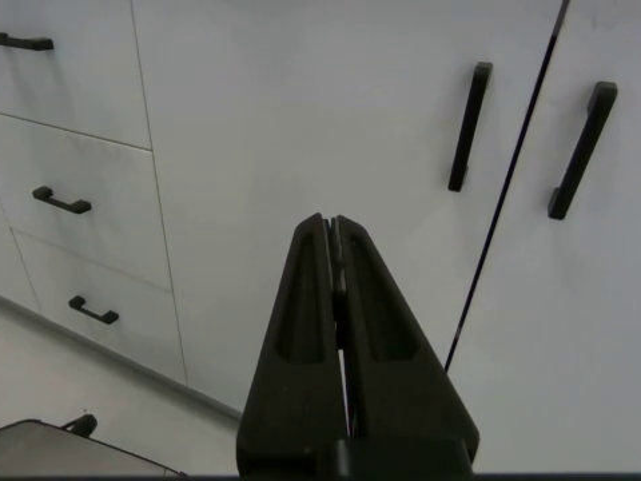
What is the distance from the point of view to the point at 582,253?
0.382m

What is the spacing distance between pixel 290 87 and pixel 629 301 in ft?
1.167

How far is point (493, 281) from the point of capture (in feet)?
1.409

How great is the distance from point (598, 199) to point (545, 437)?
0.290m

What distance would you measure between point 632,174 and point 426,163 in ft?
0.504

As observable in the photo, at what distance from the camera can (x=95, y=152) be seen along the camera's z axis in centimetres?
56.8

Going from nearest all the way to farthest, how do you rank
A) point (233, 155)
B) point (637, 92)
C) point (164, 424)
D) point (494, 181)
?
point (637, 92)
point (494, 181)
point (233, 155)
point (164, 424)

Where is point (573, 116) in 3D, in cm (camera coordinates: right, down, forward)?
(18.9, -9.3, 33.6)

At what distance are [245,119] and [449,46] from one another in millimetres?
209

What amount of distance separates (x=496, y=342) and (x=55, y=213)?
658 mm

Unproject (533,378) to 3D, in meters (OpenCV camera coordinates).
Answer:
(0.221, 0.144, 0.464)

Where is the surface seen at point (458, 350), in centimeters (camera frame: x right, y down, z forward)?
(15.1, 12.1, 48.6)

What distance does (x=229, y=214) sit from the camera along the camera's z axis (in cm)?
52.4

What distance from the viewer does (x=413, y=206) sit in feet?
1.405

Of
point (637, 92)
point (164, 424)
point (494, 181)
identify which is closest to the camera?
point (637, 92)

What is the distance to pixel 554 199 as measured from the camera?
349 millimetres

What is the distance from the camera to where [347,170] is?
436 mm

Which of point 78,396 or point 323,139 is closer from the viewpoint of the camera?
point 323,139

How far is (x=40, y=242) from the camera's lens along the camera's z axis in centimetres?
74.0

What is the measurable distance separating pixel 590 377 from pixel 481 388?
4.26 inches

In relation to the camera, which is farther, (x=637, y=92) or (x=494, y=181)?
(x=494, y=181)

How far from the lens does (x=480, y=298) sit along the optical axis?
44.4 centimetres

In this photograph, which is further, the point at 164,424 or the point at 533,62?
the point at 164,424
